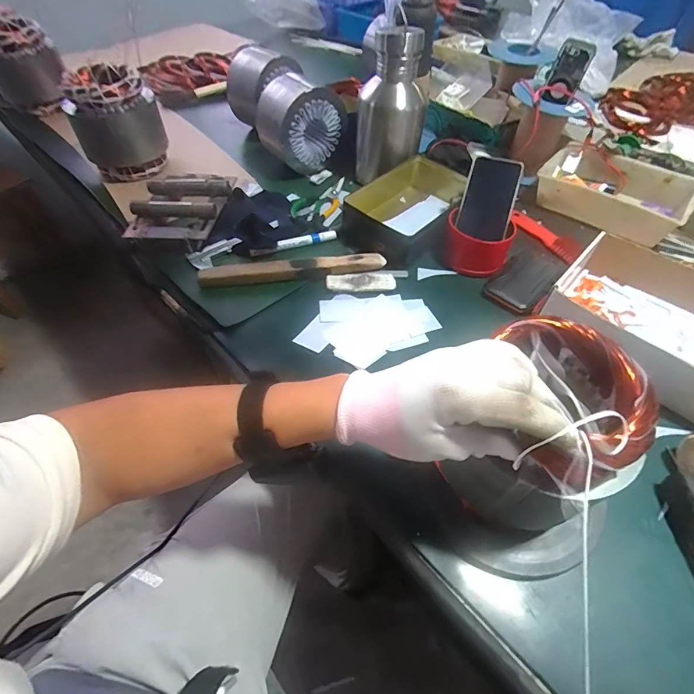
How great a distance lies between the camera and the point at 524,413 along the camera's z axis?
0.25m

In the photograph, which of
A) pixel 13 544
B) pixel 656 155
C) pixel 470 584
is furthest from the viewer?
pixel 656 155

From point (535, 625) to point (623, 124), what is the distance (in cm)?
120.0

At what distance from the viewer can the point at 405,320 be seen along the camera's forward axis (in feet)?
1.93

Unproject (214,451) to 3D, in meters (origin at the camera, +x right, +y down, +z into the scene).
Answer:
(-0.107, 0.084, 0.329)

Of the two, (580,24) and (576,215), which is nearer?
(576,215)

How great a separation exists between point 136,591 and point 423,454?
40.1 cm

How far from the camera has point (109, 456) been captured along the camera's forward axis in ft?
1.00

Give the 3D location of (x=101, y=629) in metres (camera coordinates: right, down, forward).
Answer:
(-0.256, 0.294, 0.426)

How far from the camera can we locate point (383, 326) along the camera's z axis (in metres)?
0.58

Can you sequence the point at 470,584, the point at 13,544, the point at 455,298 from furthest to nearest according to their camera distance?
the point at 455,298, the point at 470,584, the point at 13,544

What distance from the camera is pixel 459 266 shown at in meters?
0.64

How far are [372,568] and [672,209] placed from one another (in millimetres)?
941

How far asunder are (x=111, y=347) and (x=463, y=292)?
1.71 meters

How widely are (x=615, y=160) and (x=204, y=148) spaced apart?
32.14 inches

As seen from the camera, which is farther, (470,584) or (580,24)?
(580,24)

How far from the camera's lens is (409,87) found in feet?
2.28

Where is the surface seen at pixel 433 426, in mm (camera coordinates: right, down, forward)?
(59, 54, 278)

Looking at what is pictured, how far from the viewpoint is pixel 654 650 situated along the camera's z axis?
35.8 centimetres

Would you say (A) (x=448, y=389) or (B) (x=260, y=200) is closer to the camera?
(A) (x=448, y=389)

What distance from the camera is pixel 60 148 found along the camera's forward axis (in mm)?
940

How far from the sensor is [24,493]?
26.5cm

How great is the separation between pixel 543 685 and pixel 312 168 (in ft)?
2.75
